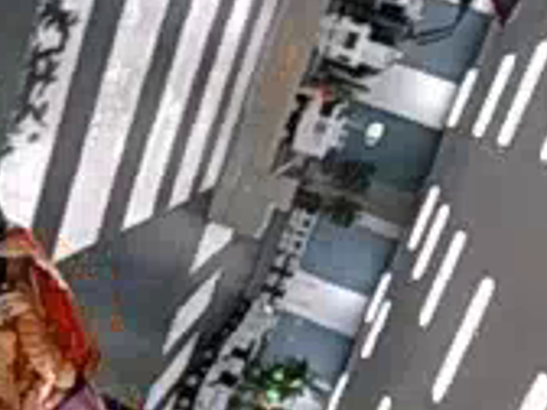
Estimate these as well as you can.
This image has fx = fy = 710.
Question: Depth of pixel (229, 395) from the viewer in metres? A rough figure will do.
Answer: 9.7 meters

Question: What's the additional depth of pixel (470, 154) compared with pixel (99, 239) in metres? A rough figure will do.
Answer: 6.5 meters

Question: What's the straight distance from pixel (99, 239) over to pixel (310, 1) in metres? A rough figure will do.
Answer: 4.1 meters

